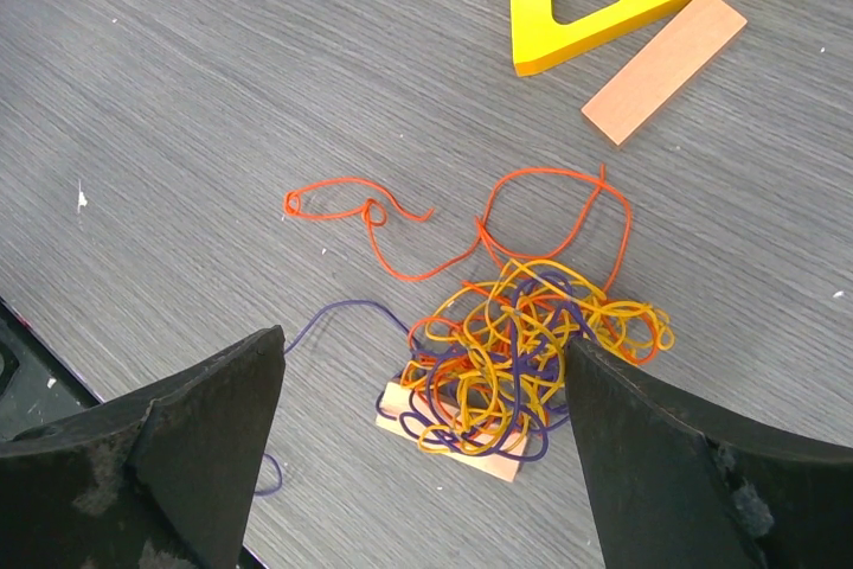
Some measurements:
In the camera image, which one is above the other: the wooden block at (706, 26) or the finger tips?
the wooden block at (706, 26)
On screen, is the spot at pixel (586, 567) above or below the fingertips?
below
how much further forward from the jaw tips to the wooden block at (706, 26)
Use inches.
around 6.0 inches
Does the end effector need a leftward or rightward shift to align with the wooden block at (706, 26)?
right
